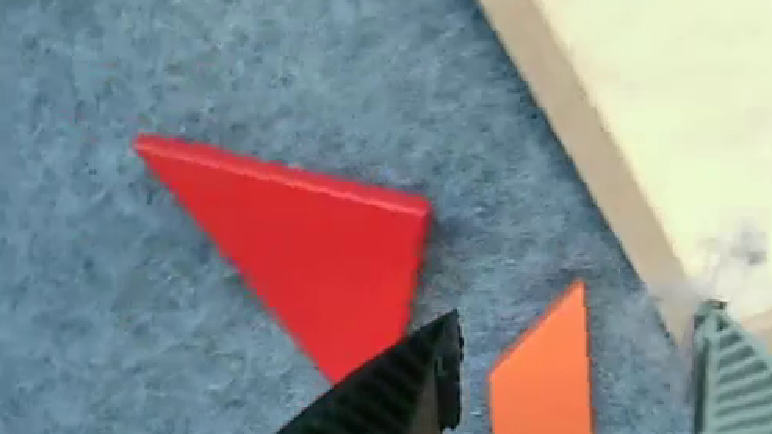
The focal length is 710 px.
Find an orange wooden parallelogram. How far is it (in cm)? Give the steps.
Pixel: (542, 411)
Endpoints: (489, 409), (592, 403)
Span in pixels = sqrt((592 - 489)^2 + (409 - 403)^2) = 103 px
Physical span: about 2.6 cm
Distance from the camera = focal length * physical span / span in pixels = 710 * 2.6 / 103 = 17.9 cm
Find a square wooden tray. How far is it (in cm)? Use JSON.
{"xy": [588, 127], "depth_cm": 15.5}
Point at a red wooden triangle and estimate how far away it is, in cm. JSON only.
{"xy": [299, 234], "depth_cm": 16.6}
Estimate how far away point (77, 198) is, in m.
0.178
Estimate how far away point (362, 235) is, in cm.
16.5
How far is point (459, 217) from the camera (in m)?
0.172
